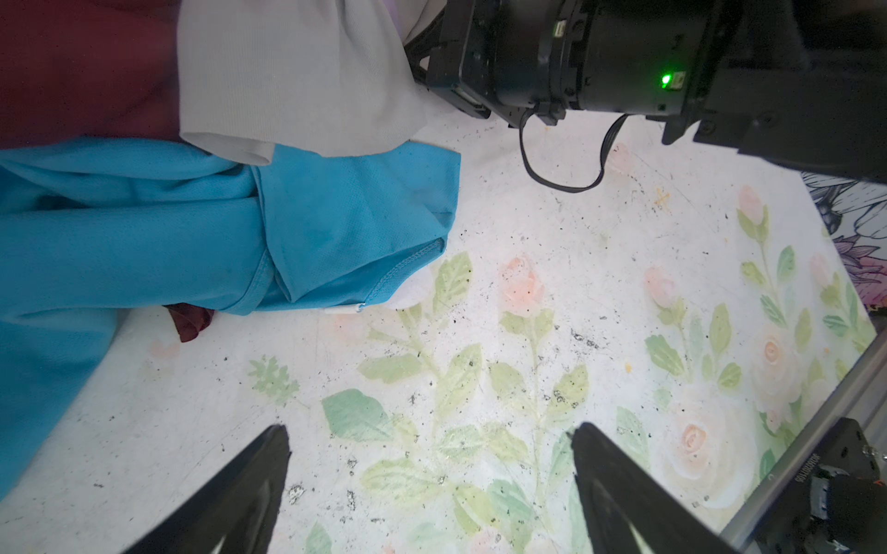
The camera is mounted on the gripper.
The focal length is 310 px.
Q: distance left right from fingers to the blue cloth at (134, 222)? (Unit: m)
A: Left: 0.131 m
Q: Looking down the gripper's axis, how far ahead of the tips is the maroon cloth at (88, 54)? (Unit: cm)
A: 6.5 cm
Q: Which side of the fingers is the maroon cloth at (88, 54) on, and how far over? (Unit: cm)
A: Left: 11.6 cm
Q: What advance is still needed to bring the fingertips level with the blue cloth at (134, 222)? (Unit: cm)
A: 7.3 cm
